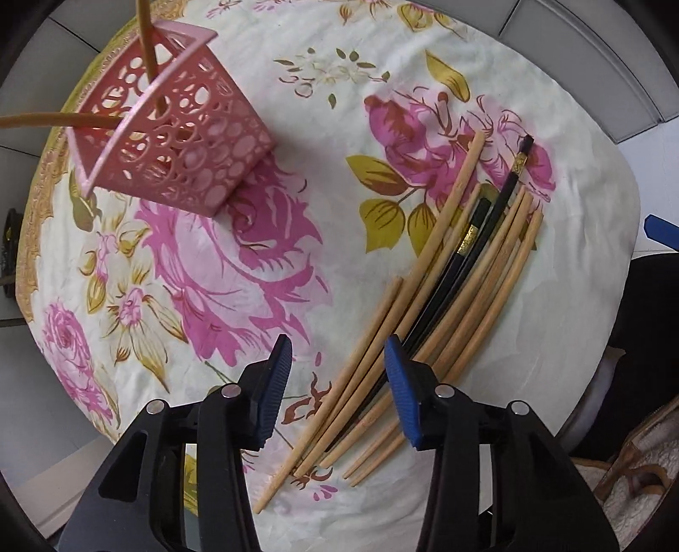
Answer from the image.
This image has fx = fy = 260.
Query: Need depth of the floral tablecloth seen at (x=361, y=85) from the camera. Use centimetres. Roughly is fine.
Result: approx. 15 cm
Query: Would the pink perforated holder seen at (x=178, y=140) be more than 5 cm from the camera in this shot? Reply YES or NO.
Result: YES
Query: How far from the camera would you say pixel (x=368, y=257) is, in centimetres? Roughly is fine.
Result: approx. 15 cm
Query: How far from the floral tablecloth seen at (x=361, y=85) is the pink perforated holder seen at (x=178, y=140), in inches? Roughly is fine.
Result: approx. 5 in
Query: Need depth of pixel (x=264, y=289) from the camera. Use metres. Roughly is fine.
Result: approx. 0.16 m
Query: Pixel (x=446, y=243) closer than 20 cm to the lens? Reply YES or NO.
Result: YES
